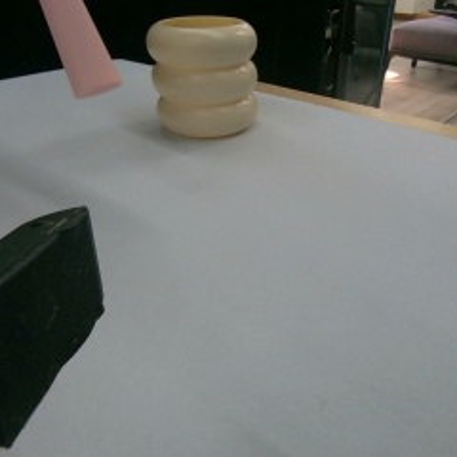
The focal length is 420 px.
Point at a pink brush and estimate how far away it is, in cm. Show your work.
Location: (94, 75)
Edge pixels: (60, 51), (99, 36)
Size in pixels = sqrt((99 - 60)^2 + (51 - 36)^2) = 42 px
Physical size ≈ 2.5 cm
Distance from the camera = focal length * physical size / size in pixels = 420 * 2.5 / 42 = 25.0 cm
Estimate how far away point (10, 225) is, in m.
0.275
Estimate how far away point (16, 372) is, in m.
0.063
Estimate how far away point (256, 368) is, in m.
0.183
